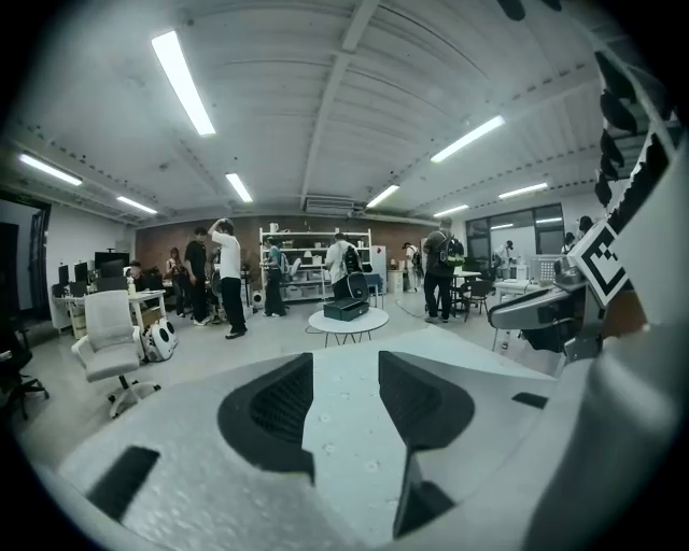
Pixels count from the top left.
please estimate depth for point (201, 290)
Give it in meters. Just the number. Answer: 2.46
Tell me the distance from the camera to point (403, 212). Give it in meters. Just the number. Answer: 5.39
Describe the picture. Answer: A wide-angle view past a gripper's dark-padded jaws shows a workshop or lab with several people standing around, desks, shelves, an office chair and a round table with a dark case on it.
Say the depth of the spot seen at (347, 398). Give it in meters. Just the number. Answer: 0.36
What is the distance between the camera and point (417, 296), in meters? Just the number. Answer: 4.41
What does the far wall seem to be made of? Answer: The far wall seems to be made of brick.
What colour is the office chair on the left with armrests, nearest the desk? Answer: The chair is white or light grey.
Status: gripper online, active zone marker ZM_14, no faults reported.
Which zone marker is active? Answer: The active zone marker is ZM_14.
